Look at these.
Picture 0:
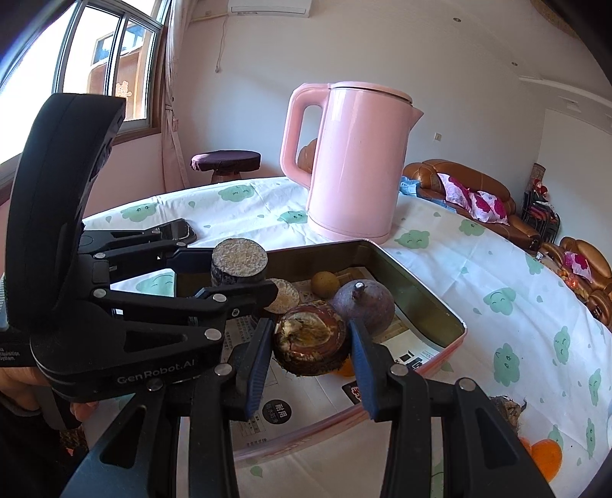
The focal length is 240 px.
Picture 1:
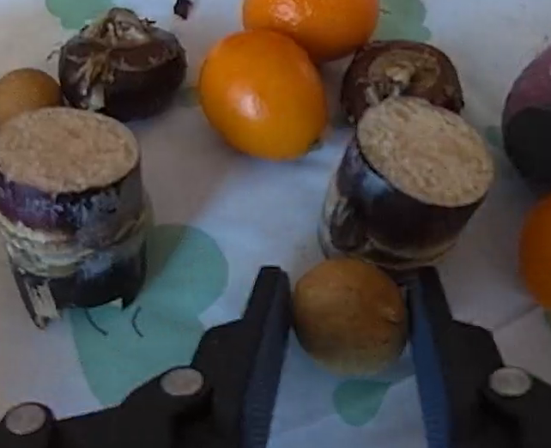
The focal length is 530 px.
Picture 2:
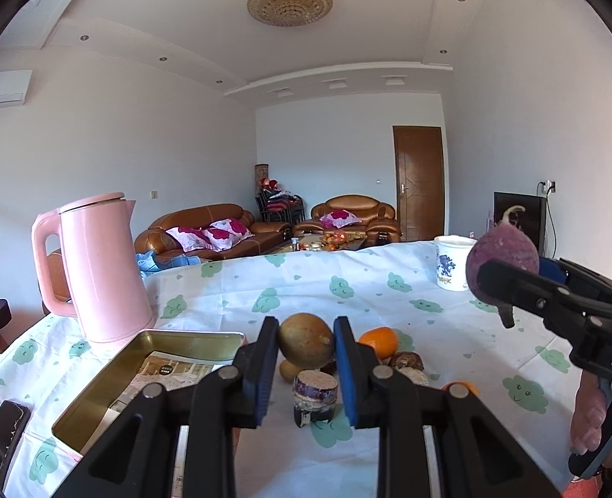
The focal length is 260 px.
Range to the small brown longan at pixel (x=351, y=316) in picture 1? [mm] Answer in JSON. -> {"estimate_mm": 106}
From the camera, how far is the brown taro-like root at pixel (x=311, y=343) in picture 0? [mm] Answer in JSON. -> {"estimate_mm": 101}
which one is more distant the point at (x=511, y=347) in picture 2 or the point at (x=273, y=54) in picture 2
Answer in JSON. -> {"estimate": "point at (x=273, y=54) in picture 2"}
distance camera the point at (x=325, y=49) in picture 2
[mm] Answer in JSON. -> {"estimate_mm": 2622}
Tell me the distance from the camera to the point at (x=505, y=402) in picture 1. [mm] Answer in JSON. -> {"estimate_mm": 73}
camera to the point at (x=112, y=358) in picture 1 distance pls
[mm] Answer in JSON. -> {"estimate_mm": 123}
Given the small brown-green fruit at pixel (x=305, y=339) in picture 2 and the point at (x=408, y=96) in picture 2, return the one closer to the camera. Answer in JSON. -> {"estimate": "small brown-green fruit at pixel (x=305, y=339) in picture 2"}
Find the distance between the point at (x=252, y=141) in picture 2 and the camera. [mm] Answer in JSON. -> {"estimate_mm": 4616}
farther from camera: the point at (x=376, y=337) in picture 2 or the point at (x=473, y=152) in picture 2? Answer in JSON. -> {"estimate": "point at (x=473, y=152) in picture 2"}
